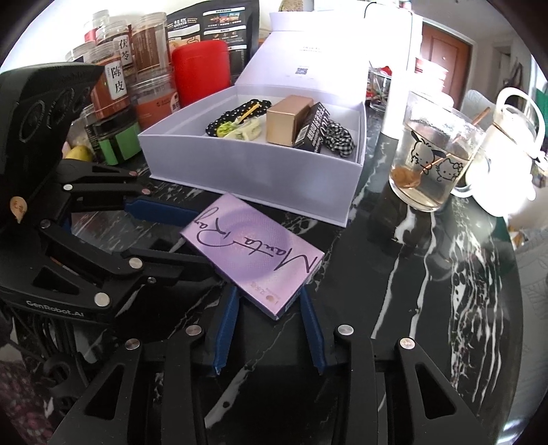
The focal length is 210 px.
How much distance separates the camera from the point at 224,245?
13.0 centimetres

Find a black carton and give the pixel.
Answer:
(311,130)

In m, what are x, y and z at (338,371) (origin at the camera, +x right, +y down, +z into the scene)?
(0.025, 0.050, 0.062)

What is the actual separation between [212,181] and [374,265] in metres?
0.157

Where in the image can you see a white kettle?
(507, 154)

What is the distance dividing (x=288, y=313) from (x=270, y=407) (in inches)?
2.35

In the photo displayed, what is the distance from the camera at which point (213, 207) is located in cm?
14.9

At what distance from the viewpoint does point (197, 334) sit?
0.073 metres

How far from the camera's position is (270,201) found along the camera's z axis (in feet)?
0.577

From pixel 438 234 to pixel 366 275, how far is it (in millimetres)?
103

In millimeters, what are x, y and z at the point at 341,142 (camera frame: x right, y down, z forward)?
(82, -104, 214)

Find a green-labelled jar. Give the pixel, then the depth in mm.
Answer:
[116, 140], 219 mm

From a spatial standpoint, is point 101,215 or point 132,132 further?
point 132,132

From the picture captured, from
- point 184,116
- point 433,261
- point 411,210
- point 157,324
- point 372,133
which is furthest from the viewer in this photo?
point 372,133

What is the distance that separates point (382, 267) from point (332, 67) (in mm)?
332

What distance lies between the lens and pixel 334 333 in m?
0.074

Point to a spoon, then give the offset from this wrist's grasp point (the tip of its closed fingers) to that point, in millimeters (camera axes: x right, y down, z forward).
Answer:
[407,178], offset (133, -91, 39)

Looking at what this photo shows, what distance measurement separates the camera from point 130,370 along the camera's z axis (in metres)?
0.049

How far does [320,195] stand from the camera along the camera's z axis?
0.151m

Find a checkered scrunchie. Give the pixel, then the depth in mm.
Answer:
[339, 136], 217 mm

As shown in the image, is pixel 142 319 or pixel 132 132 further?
pixel 132 132

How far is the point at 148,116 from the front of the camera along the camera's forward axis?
246 mm

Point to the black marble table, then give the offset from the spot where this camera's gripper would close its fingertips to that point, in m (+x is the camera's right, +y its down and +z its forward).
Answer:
[428, 280], offset (0.125, 0.001, 0.001)
